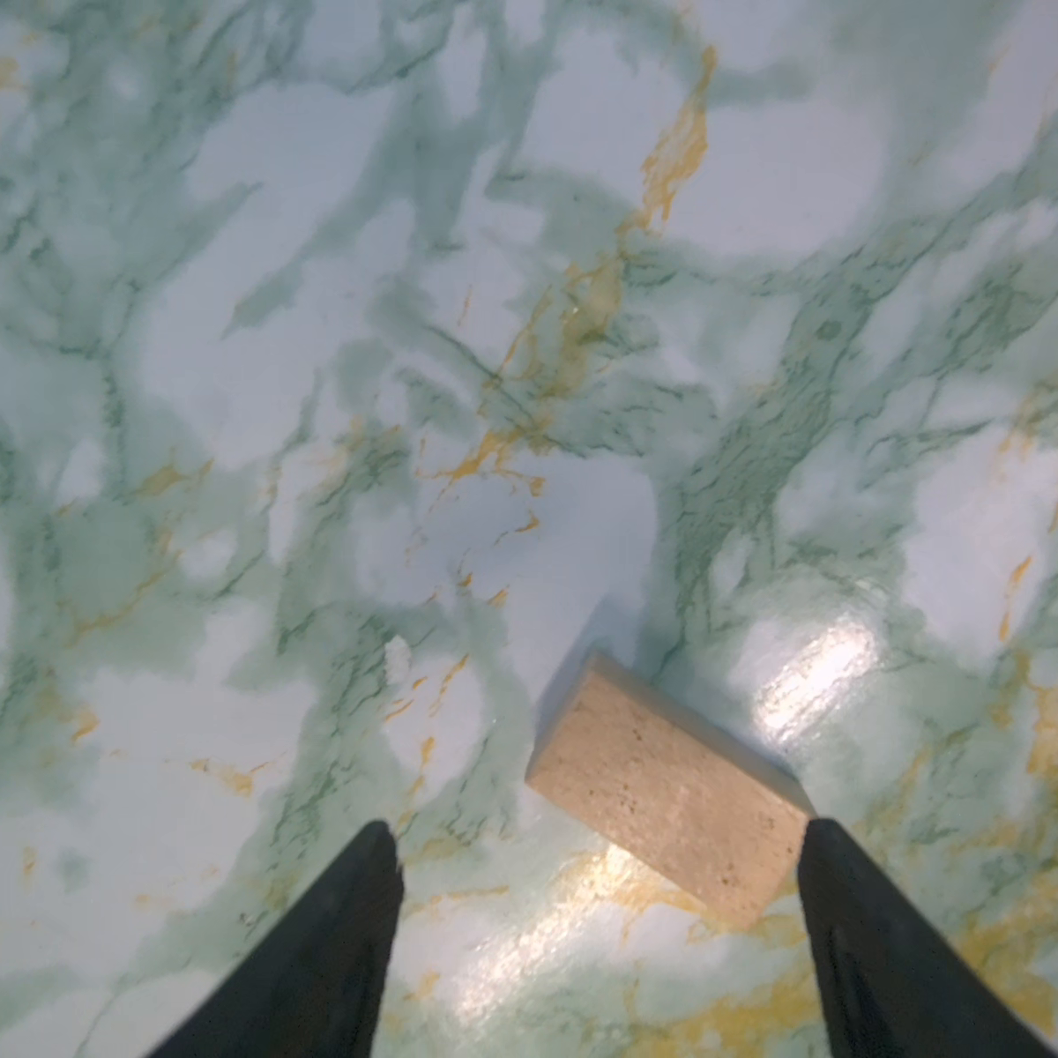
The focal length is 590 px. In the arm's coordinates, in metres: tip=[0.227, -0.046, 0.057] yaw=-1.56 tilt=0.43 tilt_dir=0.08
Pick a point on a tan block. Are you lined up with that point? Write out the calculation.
Tan block: at (637, 765)
Going straight down, the gripper lands at: (592, 762)
Error right in the image ≈ 0.010 m
Error up in the image ≈ 0.000 m
Image right, in the arm's axes = (cos(yaw), sin(yaw)) = (cos(-1.56), sin(-1.56)) = (0.011, -1.000)
Image up, in the arm's axes = (-sin(yaw), cos(yaw)) = (1.000, 0.011)
Move = error right * image right + error up * image up = 0.010 * (0.011, -1.000) + 0.000 * (1.000, 0.011) = (0.000, -0.010) m
Goal = tip + move = (0.227, -0.046) + (0.000, -0.010) = (0.227, -0.056) m
Length of the move = sqrt(0.000^2 + (-0.010)^2) = 0.010 m
Lined up (within 0.02 m)? 0.010 < 0.02, so yes
